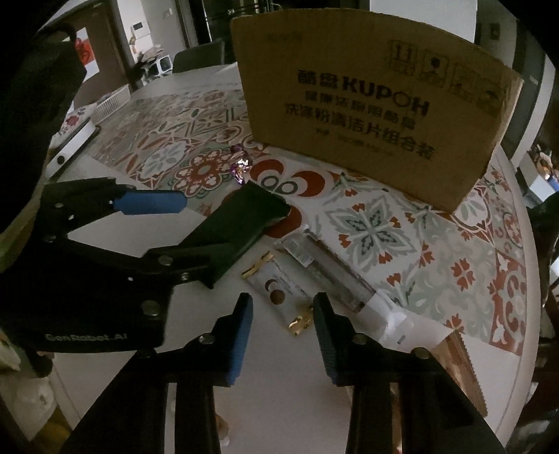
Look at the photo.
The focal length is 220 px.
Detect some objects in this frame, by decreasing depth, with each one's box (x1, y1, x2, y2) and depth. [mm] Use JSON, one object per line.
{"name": "shiny purple wrapped candy", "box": [229, 145, 253, 185], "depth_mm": 207}
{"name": "clear plastic snack package", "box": [242, 251, 313, 336], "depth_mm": 128}
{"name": "clear plastic snack package", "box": [277, 229, 413, 348], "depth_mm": 108}

